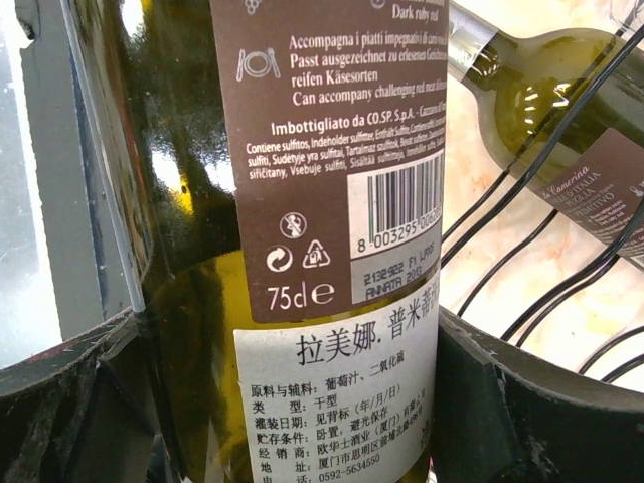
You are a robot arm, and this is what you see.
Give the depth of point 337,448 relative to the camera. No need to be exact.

about 85 millimetres

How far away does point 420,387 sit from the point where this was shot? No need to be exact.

about 73 millimetres

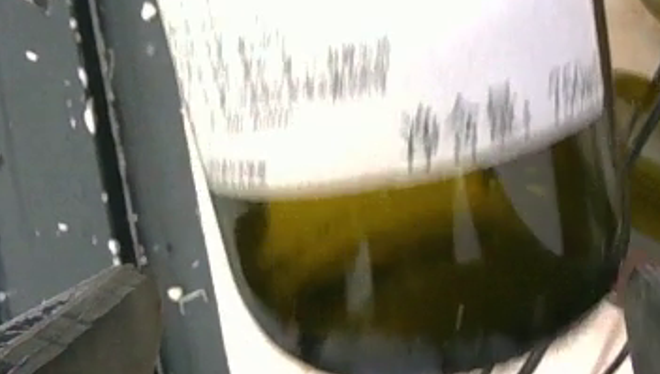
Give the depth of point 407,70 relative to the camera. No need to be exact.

about 107 millimetres

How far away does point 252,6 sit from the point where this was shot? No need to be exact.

about 110 millimetres

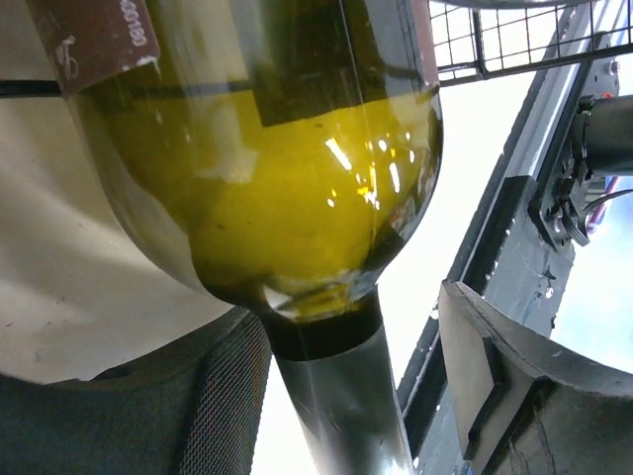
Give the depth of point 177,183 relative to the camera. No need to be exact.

about 73 millimetres

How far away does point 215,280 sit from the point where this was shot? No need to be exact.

about 83 millimetres

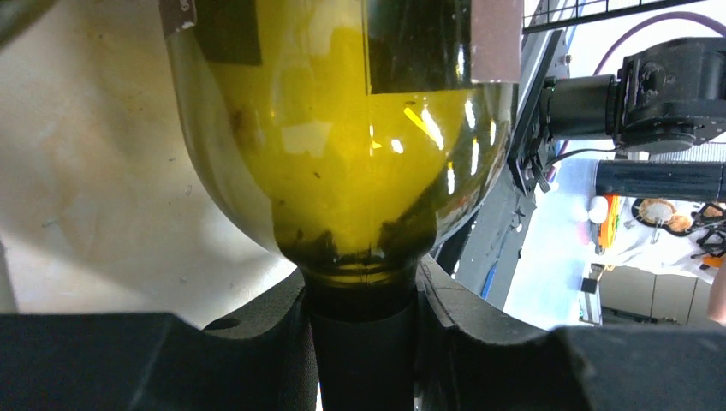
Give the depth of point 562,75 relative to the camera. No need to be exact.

about 428 millimetres

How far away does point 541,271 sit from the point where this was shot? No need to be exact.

about 463 millimetres

